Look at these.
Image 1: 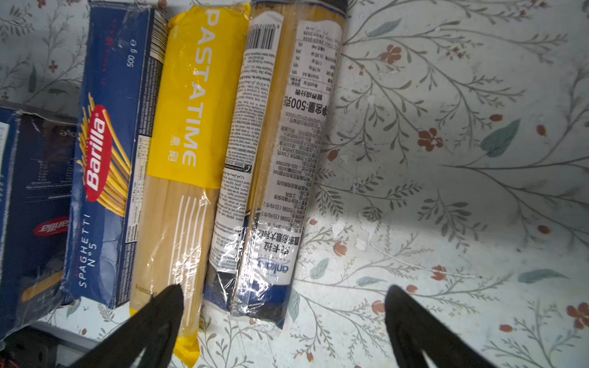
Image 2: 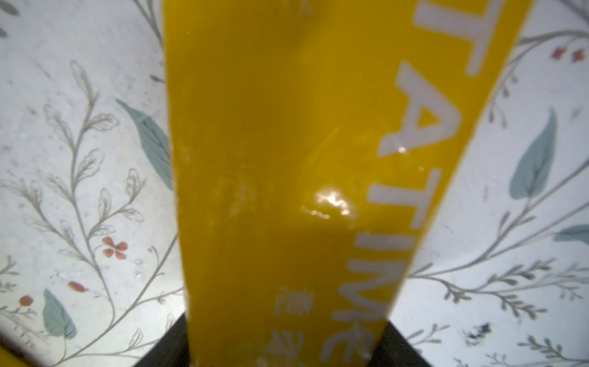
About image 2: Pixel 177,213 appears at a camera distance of 8.6 cm.
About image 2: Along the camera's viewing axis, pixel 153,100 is 7.3 cm out.
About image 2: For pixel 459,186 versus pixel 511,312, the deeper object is pixel 511,312.
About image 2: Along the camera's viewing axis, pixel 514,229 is 8.6 cm out.
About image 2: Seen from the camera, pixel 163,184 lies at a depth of 8.3 cm.
